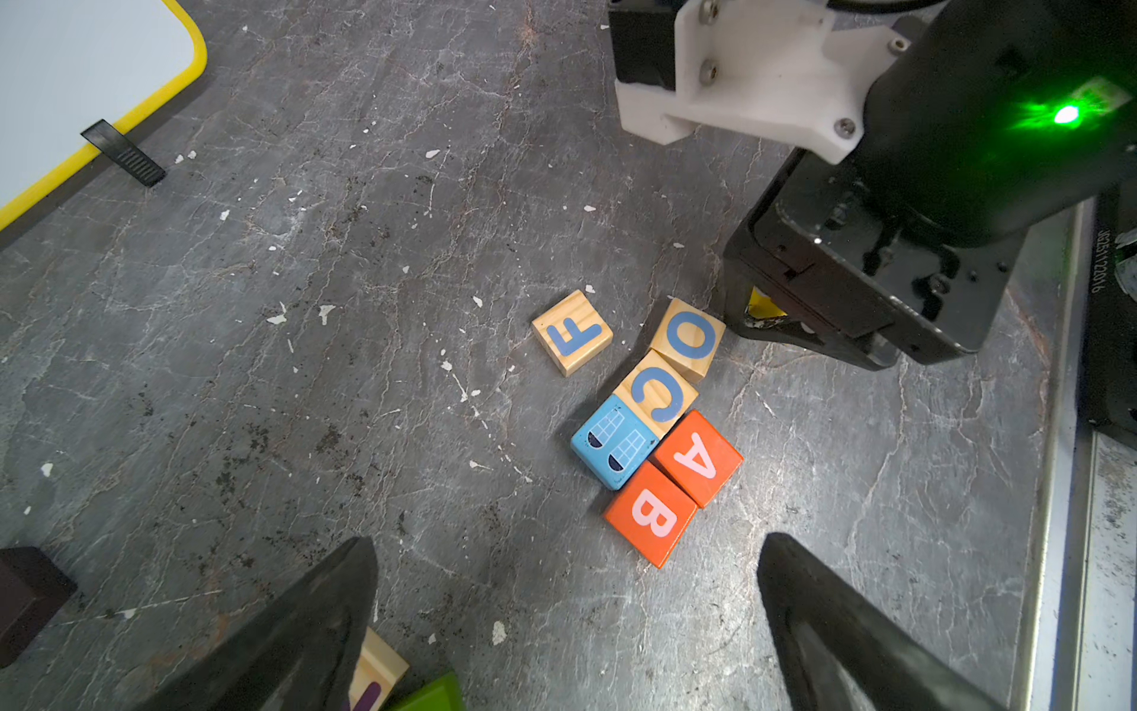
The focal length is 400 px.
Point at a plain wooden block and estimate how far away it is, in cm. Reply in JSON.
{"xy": [689, 334], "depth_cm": 19.9}
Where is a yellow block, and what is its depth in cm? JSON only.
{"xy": [381, 668], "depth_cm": 14.9}
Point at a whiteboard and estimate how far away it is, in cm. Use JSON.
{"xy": [136, 55], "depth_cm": 22.0}
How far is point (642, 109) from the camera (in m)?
0.152
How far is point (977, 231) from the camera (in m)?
0.107
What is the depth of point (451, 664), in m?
0.162
